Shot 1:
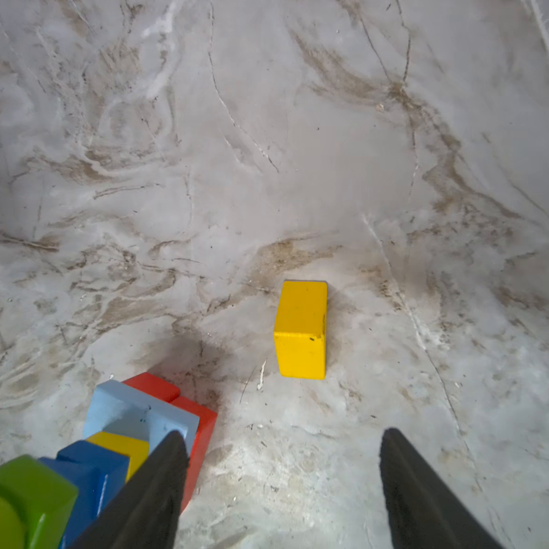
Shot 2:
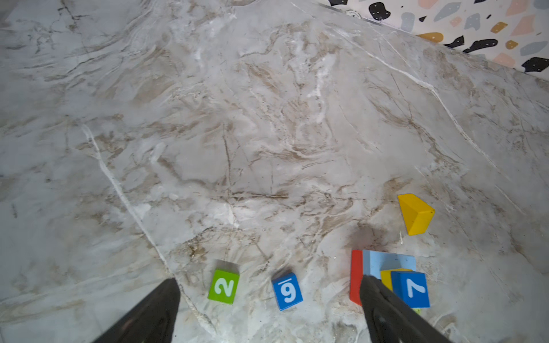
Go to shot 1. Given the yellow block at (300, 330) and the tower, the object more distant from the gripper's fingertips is the tower.
